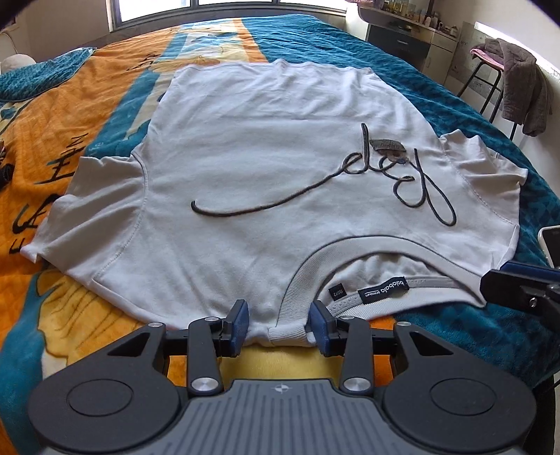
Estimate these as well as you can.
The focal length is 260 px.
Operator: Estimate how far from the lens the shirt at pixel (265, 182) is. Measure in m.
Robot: I'd say 0.242 m.
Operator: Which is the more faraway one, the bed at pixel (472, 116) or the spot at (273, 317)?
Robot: The bed at pixel (472, 116) is deeper.
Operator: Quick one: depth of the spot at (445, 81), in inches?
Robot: The camera is 63.5 in from the spot at (445, 81).
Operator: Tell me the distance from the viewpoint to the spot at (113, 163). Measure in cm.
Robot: 23.9 cm.
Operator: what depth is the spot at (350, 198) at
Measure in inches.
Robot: Estimated at 9.2 in.
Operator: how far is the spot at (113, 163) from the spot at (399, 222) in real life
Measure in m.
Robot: Roughly 0.308 m in a straight line.
